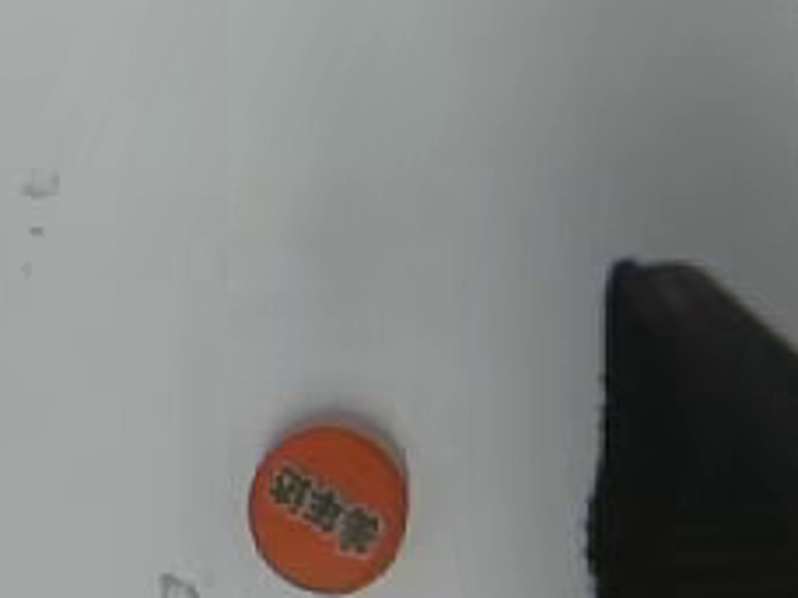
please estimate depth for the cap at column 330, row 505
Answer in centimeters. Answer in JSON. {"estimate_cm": 30.5}
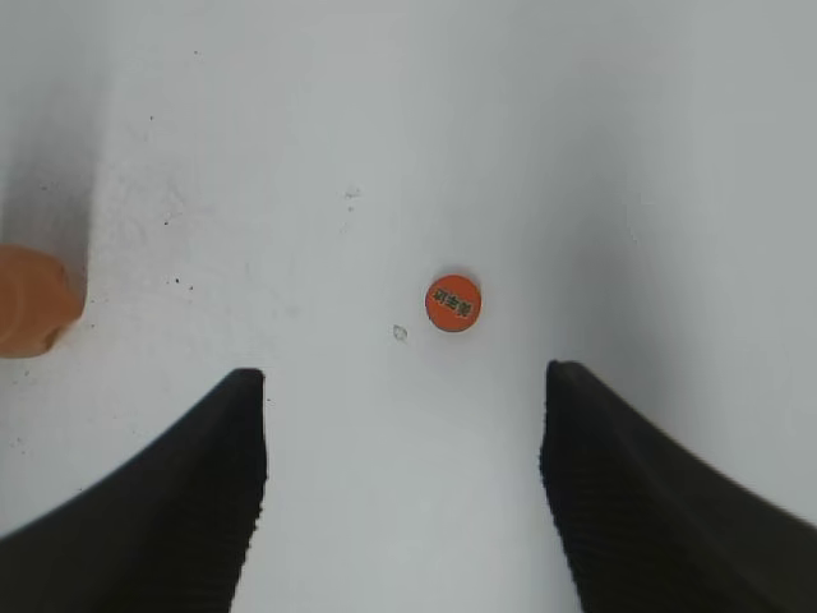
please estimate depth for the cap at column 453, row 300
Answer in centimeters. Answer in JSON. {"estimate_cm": 31.5}
